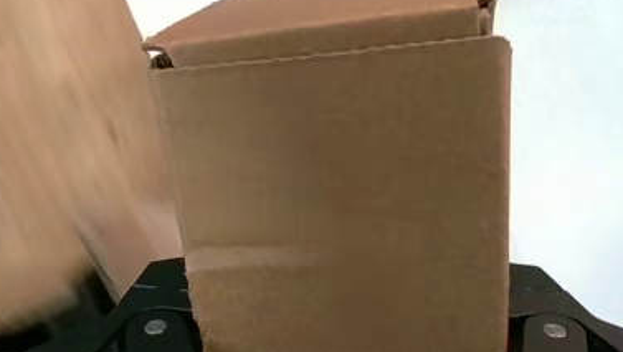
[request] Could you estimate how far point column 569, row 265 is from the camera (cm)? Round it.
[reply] 52 cm.
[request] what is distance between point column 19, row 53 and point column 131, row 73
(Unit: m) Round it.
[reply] 0.10 m.
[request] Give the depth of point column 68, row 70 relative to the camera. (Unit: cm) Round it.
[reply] 57 cm.
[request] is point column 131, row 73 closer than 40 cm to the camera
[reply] No.
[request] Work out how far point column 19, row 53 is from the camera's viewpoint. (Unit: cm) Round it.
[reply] 58 cm.
